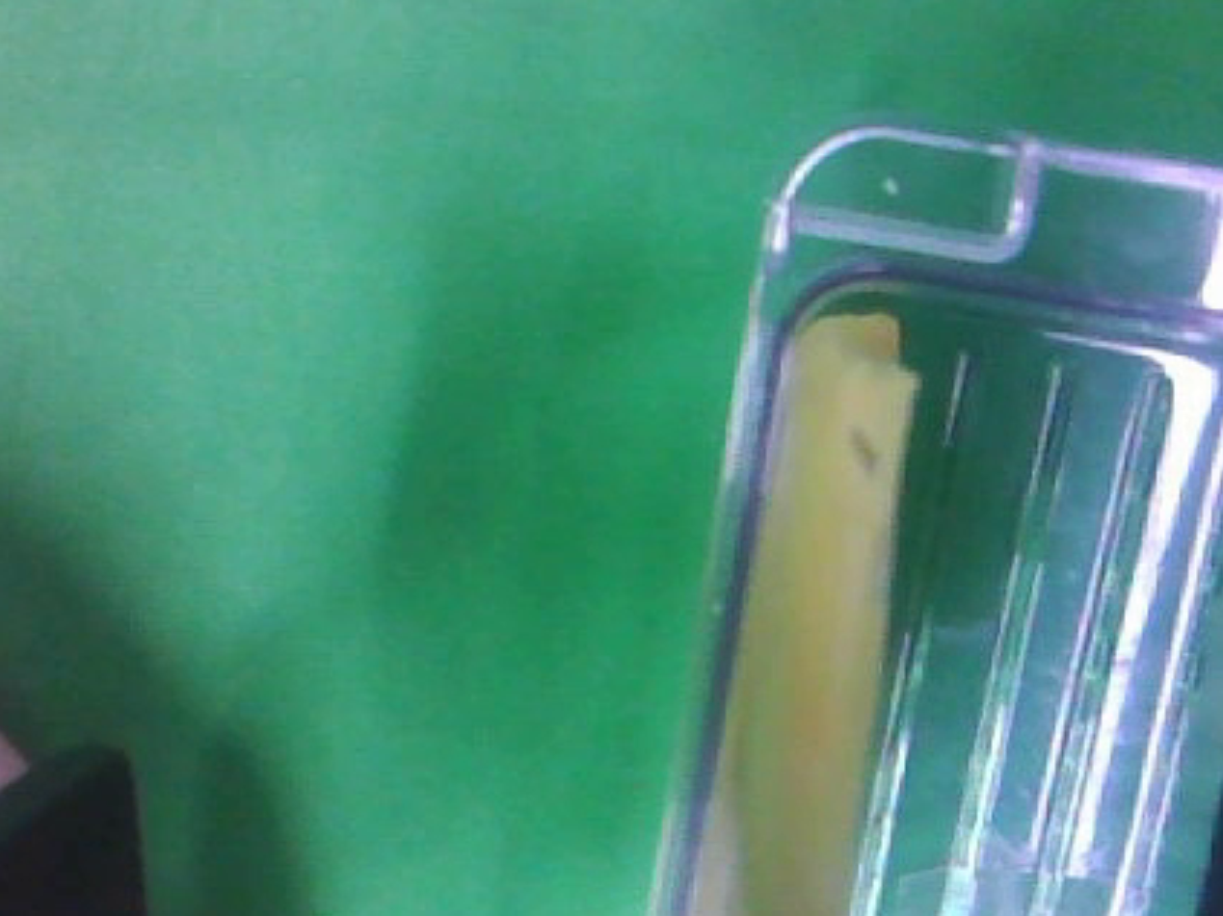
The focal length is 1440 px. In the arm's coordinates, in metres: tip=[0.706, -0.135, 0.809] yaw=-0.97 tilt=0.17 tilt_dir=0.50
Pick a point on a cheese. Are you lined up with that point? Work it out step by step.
Cheese: pixel (802, 772)
Spot straight below the gripper: (682, 863)
Error right in the picture ≈ 0.007 m
Error up in the picture ≈ 0.016 m
Picture right, in the arm's axes = (cos(yaw), sin(yaw)) = (cos(-0.97), sin(-0.97)) = (0.565, -0.825)
Picture up, in the arm's axes = (-sin(yaw), cos(yaw)) = (0.825, 0.565)
Move = error right × picture right + error up × picture up = 0.007 × (0.565, -0.825) + 0.016 × (0.825, 0.565) = (0.017, 0.003) m
New position = tip + move = (0.706, -0.135) + (0.017, 0.003) = (0.723, -0.132) m
Length of the move = √(0.017² + 0.003²) = 0.017 m
Lined up (within 0.02 m)? 0.017 < 0.02, so yes
